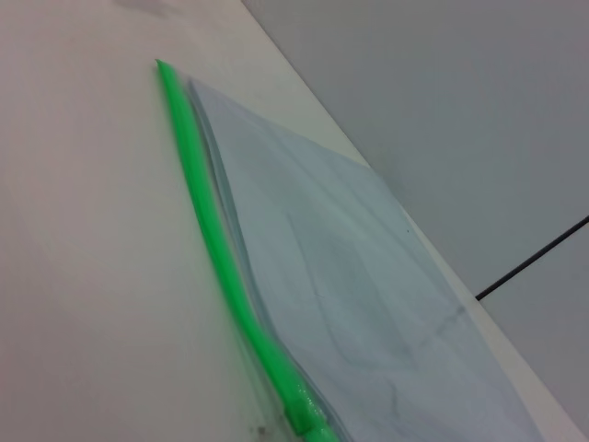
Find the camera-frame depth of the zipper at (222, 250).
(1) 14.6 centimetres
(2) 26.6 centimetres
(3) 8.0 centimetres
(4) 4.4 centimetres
2
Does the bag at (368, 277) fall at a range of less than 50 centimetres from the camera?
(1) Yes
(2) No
1
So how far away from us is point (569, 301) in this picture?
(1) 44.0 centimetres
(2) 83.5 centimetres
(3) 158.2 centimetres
1
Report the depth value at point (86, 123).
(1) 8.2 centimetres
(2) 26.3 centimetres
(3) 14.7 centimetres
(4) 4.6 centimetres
2
